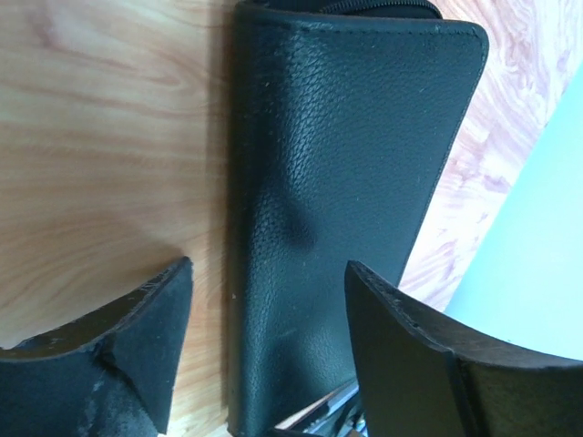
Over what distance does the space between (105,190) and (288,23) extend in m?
0.070

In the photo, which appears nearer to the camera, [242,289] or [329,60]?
[329,60]

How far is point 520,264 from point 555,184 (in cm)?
15.0

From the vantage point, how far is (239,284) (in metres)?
0.163

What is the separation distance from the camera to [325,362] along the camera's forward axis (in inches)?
9.74

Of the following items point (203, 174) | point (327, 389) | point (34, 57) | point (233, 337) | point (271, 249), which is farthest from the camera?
point (327, 389)

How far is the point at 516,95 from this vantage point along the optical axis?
1.396 feet

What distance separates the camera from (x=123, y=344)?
0.254 feet

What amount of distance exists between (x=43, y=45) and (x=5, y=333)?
78mm

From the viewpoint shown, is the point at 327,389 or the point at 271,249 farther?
the point at 327,389

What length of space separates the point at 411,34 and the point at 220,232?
104 mm

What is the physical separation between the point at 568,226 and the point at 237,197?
2.385 ft

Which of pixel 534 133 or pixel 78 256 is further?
pixel 534 133

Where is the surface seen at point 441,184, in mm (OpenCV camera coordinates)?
(136, -31, 365)

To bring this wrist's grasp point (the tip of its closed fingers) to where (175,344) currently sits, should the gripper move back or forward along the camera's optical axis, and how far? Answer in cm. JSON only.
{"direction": "back", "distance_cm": 2.7}

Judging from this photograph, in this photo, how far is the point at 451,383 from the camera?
0.066 meters

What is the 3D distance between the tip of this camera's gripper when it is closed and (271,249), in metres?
0.011

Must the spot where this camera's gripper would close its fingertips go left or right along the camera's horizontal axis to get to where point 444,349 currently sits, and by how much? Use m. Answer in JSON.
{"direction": "right", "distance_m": 0.037}

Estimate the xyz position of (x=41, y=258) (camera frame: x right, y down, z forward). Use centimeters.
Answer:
(-6.8, 1.1, 10.3)

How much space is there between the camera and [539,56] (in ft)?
1.402

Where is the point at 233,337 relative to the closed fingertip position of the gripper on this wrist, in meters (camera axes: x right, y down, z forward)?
(-0.018, 0.037, 0.033)

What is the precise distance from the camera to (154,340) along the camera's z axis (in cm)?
9.9

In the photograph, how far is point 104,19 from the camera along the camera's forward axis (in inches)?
3.52

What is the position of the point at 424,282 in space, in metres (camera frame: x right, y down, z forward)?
(0.166, 0.081, 0.502)

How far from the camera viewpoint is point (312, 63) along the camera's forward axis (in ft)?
0.402

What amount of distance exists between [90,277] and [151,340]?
0.123ft

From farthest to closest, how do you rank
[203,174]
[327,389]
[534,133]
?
[534,133], [327,389], [203,174]
